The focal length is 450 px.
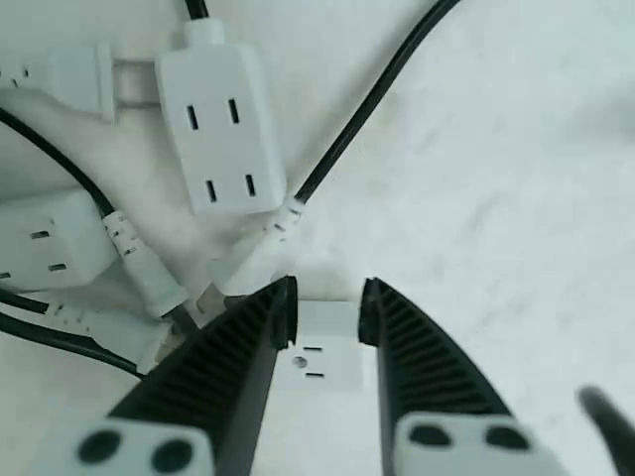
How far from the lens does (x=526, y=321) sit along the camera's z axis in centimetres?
17.1

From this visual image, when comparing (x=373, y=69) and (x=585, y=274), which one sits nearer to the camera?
(x=373, y=69)

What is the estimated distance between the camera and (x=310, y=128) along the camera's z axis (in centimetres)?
14.2

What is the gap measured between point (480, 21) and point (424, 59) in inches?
0.74

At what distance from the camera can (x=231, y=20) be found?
13.0 cm

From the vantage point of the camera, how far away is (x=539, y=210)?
0.154m

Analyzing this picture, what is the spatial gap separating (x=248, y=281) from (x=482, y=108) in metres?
0.098

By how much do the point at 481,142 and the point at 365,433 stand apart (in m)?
0.131

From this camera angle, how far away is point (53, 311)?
14.8 centimetres

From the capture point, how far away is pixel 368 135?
14.3cm

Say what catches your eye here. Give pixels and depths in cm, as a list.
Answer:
- white plug (68,75): 13.0 cm
- small white outlet socket (323,359): 15.4 cm
- white double socket (220,139): 12.3 cm

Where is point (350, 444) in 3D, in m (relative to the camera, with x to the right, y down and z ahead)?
(0.010, 0.091, 0.198)

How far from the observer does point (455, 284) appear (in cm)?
16.5

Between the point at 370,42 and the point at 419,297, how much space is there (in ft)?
0.293

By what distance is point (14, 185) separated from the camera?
0.149 metres

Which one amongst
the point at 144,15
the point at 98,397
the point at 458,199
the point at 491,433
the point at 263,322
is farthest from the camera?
the point at 98,397

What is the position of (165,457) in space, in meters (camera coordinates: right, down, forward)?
(-0.026, 0.035, 0.071)

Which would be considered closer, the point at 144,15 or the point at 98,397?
the point at 144,15
